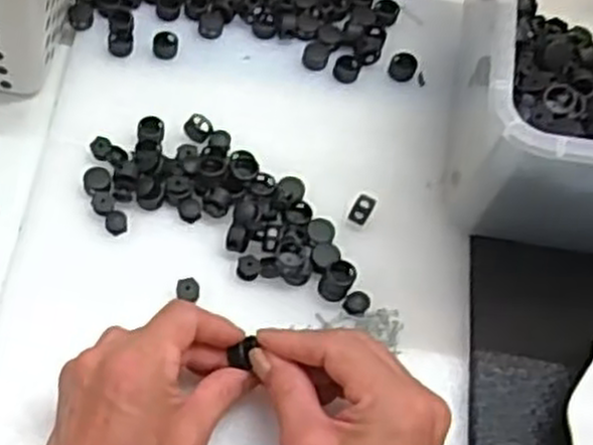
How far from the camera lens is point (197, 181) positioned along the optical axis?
0.48m

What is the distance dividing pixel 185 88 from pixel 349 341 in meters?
0.23

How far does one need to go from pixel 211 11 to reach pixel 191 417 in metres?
0.30

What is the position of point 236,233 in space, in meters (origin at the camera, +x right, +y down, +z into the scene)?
(-0.037, 0.006, 0.466)

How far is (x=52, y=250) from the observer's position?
0.46m

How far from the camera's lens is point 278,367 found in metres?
0.40

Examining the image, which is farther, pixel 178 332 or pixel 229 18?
pixel 229 18

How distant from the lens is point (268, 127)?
52.7 cm

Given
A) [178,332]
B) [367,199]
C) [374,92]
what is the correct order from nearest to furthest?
1. [178,332]
2. [367,199]
3. [374,92]

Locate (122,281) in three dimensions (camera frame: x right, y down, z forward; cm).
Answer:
(-10.2, 3.4, 45.5)

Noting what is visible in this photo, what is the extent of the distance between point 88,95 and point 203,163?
9.8cm

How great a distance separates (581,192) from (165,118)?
0.794 feet

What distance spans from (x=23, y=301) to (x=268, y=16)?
0.26 metres

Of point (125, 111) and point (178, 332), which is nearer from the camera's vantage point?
point (178, 332)

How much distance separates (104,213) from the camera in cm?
47.0

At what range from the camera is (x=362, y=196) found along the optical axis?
0.50 metres

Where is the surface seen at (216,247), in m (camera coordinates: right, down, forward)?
(-0.048, 0.015, 0.473)

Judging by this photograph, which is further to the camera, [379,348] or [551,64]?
[551,64]

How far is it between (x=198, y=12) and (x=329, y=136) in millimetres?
127

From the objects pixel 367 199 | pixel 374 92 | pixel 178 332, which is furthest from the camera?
pixel 374 92

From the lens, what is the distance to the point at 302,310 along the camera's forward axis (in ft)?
1.52

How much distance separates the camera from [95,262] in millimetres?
459

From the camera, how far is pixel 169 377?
0.36 metres
